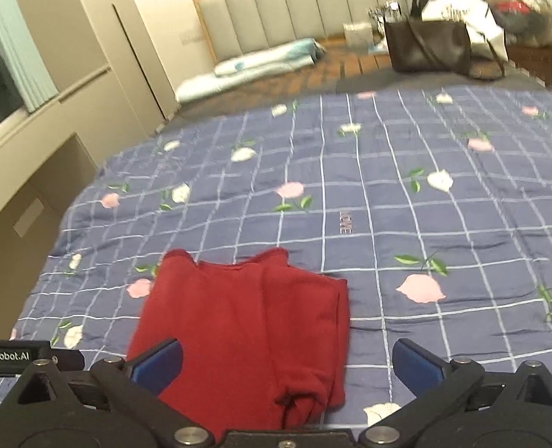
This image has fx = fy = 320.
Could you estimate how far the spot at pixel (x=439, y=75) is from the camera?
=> 93.8cm.
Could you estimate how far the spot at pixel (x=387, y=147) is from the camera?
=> 60.9cm.
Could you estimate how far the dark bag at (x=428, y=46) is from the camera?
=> 93.4cm.
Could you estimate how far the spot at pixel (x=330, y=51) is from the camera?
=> 149.6cm.
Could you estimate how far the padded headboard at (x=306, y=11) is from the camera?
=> 154.7cm.
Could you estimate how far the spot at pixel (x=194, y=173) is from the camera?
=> 74.4cm.
